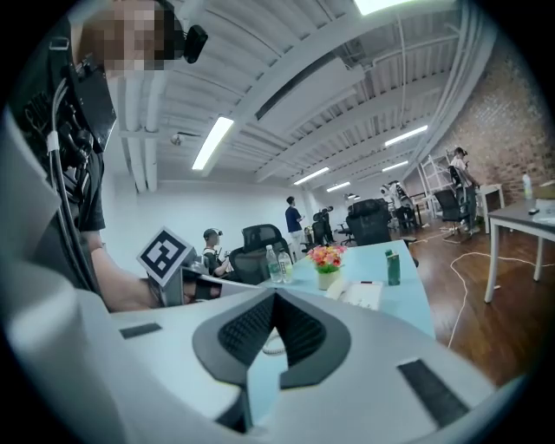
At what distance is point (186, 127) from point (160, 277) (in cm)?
263.9

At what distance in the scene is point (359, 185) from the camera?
484.7 centimetres

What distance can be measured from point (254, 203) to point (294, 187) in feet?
6.820

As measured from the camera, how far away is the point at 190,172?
260.5 cm

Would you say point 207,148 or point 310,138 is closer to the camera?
point 207,148

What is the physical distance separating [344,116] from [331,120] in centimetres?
28.8

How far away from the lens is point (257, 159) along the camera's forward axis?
10.964 feet

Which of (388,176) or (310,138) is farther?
(388,176)

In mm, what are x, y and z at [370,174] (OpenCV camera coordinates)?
(3702, -1863, 4447)

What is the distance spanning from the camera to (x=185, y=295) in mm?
120

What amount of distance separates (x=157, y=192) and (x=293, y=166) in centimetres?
373.6

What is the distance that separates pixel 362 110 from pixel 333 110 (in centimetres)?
57.9

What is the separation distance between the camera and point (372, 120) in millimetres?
2330

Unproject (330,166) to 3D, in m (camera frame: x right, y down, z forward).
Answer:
(1.805, -1.890, 4.115)

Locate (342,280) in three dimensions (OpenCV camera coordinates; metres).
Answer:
(0.220, 0.204, 0.403)

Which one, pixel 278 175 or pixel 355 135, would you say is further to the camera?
pixel 278 175

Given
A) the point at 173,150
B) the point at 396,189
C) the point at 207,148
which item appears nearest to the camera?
the point at 207,148

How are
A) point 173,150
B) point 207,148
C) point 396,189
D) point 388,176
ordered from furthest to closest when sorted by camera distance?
point 388,176 → point 396,189 → point 173,150 → point 207,148

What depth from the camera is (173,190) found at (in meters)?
2.341

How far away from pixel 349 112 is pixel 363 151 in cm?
181.9

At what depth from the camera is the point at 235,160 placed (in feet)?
10.153

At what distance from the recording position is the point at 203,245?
2575mm

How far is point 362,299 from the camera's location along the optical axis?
300mm
